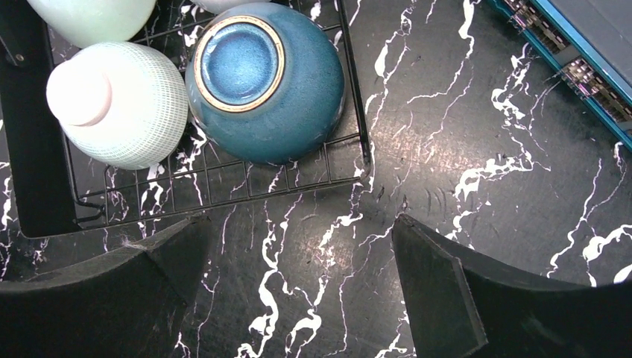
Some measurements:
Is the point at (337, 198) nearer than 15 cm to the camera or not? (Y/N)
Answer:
N
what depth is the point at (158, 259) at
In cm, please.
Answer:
10.0 cm
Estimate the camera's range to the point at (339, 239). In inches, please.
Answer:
11.3 in
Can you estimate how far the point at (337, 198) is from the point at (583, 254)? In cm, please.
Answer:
19.9 cm
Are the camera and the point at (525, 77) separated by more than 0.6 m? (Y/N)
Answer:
N
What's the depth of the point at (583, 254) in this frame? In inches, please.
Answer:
9.9 in
